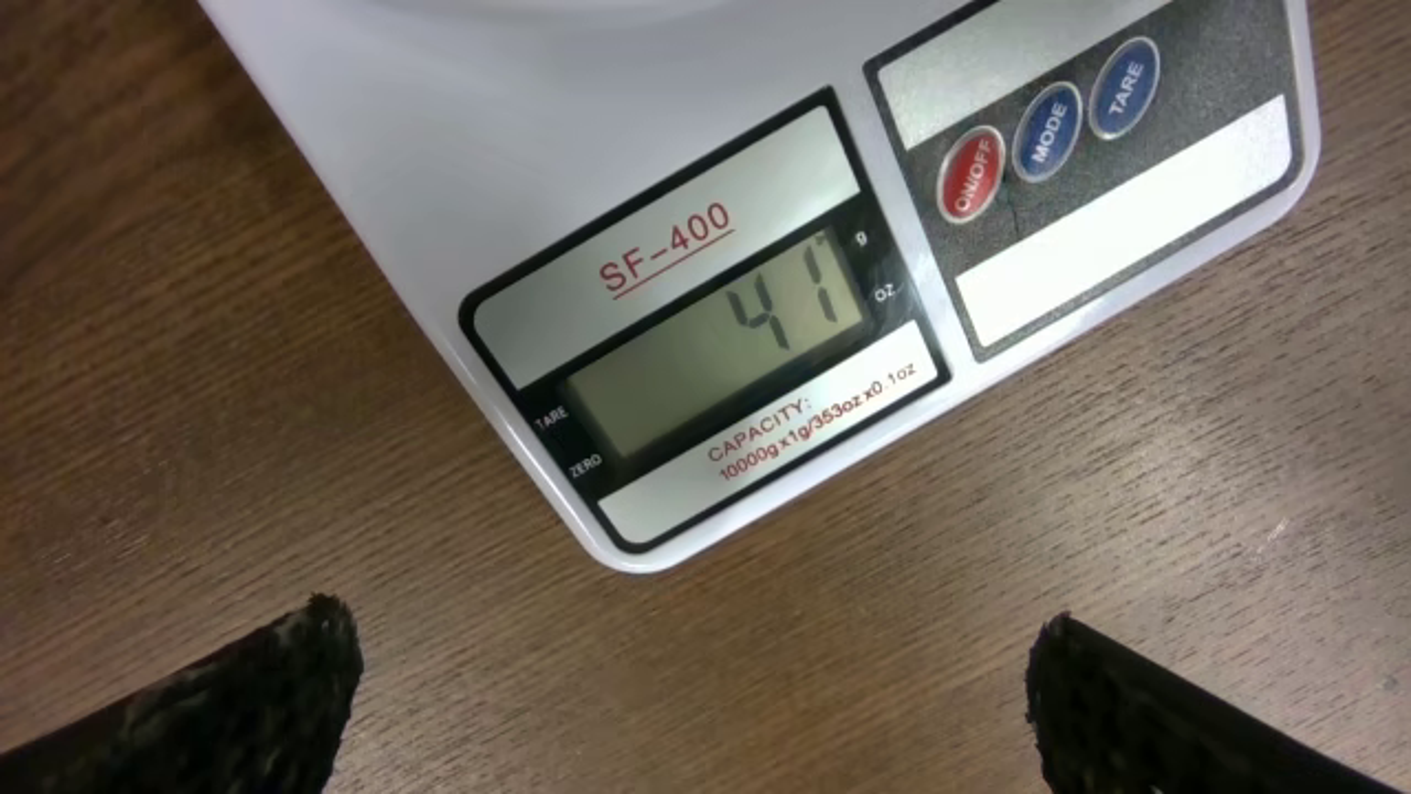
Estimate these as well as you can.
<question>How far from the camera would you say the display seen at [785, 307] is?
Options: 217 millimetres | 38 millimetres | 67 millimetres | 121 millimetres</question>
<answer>121 millimetres</answer>
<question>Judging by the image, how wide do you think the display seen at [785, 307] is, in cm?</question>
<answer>1.7 centimetres.</answer>
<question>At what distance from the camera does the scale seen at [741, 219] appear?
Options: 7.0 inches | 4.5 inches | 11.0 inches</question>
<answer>4.5 inches</answer>
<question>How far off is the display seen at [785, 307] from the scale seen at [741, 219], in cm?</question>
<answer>1.7 centimetres.</answer>
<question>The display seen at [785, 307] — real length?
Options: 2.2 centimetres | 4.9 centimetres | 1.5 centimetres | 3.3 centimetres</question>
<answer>4.9 centimetres</answer>
